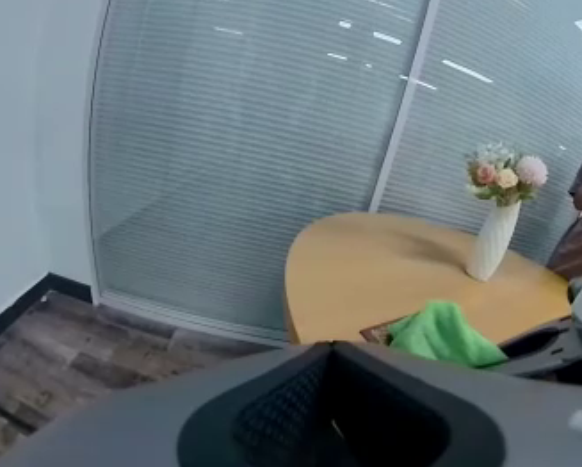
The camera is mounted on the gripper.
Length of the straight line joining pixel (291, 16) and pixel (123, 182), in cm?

About 80.3 cm apart.

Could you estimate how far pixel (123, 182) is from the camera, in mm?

Around 921 mm.

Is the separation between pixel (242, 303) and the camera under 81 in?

yes

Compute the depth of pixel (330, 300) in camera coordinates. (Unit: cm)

Depth: 36.2 cm.

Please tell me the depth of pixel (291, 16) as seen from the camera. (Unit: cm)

Its depth is about 68.6 cm.

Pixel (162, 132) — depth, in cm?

It's 84.5 cm away.

